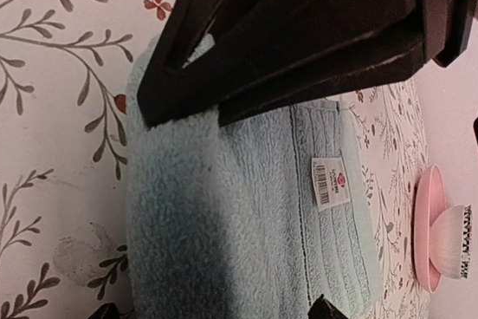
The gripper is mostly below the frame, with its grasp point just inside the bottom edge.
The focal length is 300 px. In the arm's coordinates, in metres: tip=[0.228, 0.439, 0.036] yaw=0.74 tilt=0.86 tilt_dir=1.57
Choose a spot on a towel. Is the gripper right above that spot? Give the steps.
Towel: pixel (198, 227)
Going straight down, the gripper lands at: (176, 301)
Gap right in the picture ≈ -0.014 m (measured in the arm's xy plane; from this camera angle, the point appears right of the landing spot)
Gap up in the picture ≈ 0.033 m
Picture right, in the arm's axes = (cos(yaw), sin(yaw)) = (cos(0.74), sin(0.74)) = (0.738, 0.674)
Picture up, in the arm's axes = (-sin(yaw), cos(yaw)) = (-0.674, 0.738)
Move = gap right * picture right + gap up * picture up = -0.014 * (0.738, 0.674) + 0.033 * (-0.674, 0.738) = (-0.033, 0.015) m
Target = tip + move = (0.228, 0.439) + (-0.033, 0.015) = (0.195, 0.454) m
Length of the move = sqrt((-0.033)^2 + 0.015^2) = 0.036 m
Lined up (within 0.02 m)? 0.036 >= 0.02, so no
